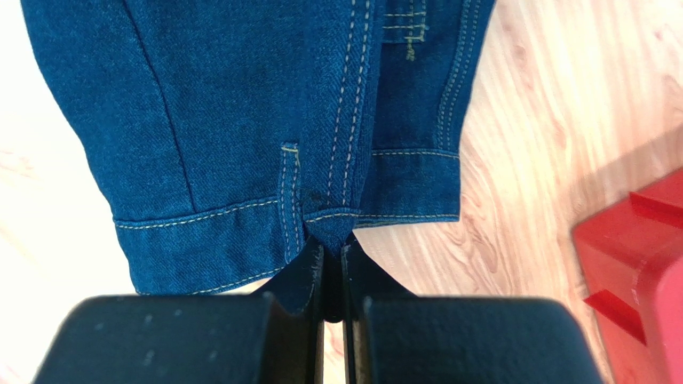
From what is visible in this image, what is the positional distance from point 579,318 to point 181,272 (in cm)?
30.1

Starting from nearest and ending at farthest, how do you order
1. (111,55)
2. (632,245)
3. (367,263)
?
(367,263)
(111,55)
(632,245)

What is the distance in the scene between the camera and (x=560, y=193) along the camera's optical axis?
24.0 cm

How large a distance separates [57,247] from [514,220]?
292mm

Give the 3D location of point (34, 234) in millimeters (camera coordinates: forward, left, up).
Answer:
(196, 174, -25)

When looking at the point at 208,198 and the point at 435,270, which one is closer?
the point at 208,198

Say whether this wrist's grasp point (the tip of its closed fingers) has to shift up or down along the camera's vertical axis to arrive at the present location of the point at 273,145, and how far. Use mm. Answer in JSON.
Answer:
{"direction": "up", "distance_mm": 42}

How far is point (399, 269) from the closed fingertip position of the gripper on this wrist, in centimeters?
10.5

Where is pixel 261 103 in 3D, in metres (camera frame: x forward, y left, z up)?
(0.184, 0.041, 0.047)

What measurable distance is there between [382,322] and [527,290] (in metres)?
0.273

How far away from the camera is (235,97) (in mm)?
181

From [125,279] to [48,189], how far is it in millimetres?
66

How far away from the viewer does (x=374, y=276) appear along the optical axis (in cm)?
9.1

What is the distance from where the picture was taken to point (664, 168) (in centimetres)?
24.7

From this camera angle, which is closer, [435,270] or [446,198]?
[446,198]

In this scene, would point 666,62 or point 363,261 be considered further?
point 666,62

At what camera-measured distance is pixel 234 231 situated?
0.191 metres

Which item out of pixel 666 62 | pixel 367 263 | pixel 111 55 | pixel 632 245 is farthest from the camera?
pixel 666 62

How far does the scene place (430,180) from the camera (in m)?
0.200

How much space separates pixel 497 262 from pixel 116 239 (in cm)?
25.4

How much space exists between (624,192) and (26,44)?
0.379 m

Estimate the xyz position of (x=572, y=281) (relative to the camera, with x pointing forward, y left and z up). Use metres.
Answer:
(0.264, -0.182, -0.070)

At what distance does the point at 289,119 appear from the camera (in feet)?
0.609

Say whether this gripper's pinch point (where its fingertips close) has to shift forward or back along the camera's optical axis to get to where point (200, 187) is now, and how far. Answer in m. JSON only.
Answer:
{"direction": "forward", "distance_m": 0.037}

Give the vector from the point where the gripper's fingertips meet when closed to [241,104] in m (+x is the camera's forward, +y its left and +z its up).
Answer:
(0.033, 0.050, 0.063)

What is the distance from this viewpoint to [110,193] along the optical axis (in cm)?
18.6

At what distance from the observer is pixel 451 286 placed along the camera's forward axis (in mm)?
249
